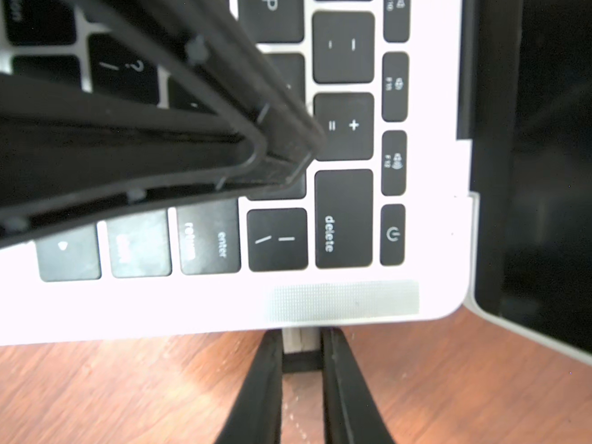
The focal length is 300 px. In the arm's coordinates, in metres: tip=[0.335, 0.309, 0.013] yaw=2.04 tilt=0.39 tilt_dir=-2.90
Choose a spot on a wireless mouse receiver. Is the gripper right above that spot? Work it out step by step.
Wireless mouse receiver: at (301, 352)
Going straight down, the gripper lands at: (312, 350)
Offset right in the picture ≈ -0.004 m
Offset up in the picture ≈ 0.001 m
Picture right, in the arm's axes = (cos(yaw), sin(yaw)) = (cos(2.04), sin(2.04)) = (-0.452, 0.892)
Picture up, in the arm's axes = (-sin(yaw), cos(yaw)) = (-0.892, -0.452)
Move = offset right * picture right + offset up * picture up = -0.004 * (-0.452, 0.892) + 0.001 * (-0.892, -0.452) = (0.001, -0.004) m
Target = tip + move = (0.335, 0.309) + (0.001, -0.004) = (0.336, 0.305) m
Length of the move = sqrt(0.001^2 + (-0.004)^2) = 0.004 m
Lined up (within 0.02 m)? 0.004 < 0.02, so yes
